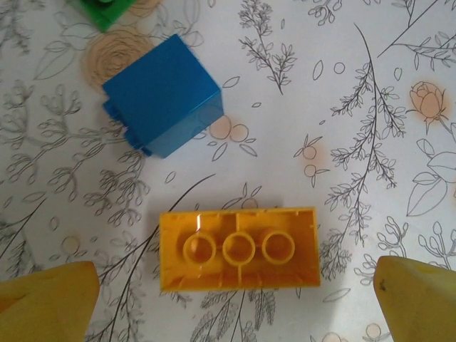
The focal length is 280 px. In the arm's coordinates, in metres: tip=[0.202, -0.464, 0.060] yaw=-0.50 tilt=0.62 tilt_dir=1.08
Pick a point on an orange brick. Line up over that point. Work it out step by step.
Orange brick: at (236, 246)
Where the gripper would land: (235, 263)
Gap right in the image ≈ 0.000 m
Gap up in the image ≈ 0.007 m
Image right, in the arm's axes = (cos(yaw), sin(yaw)) = (cos(-0.50), sin(-0.50)) = (0.878, -0.479)
Image up, in the arm's axes = (-sin(yaw), cos(yaw)) = (0.479, 0.878)
Move = gap right * image right + gap up * image up = 0.000 * (0.878, -0.479) + 0.007 * (0.479, 0.878) = (0.003, 0.006) m
Target = tip + move = (0.202, -0.464) + (0.003, 0.006) = (0.205, -0.458) m
Length of the move = sqrt(0.003^2 + 0.006^2) = 0.007 m
Lined up already (within 0.02 m)? 0.007 < 0.02, so yes
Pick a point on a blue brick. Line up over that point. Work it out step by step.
Blue brick: at (162, 95)
Where the gripper would land: (235, 263)
Gap right in the image ≈ -0.028 m
Gap up in the image ≈ 0.068 m
Image right, in the arm's axes = (cos(yaw), sin(yaw)) = (cos(-0.50), sin(-0.50)) = (0.878, -0.479)
Image up, in the arm's axes = (-sin(yaw), cos(yaw)) = (0.479, 0.878)
Move = gap right * image right + gap up * image up = -0.028 * (0.878, -0.479) + 0.068 * (0.479, 0.878) = (0.008, 0.073) m
Target = tip + move = (0.202, -0.464) + (0.008, 0.073) = (0.210, -0.391) m
Length of the move = sqrt(0.008^2 + 0.073^2) = 0.073 m
Lined up already (within 0.02 m)? 0.073 >= 0.02, so no
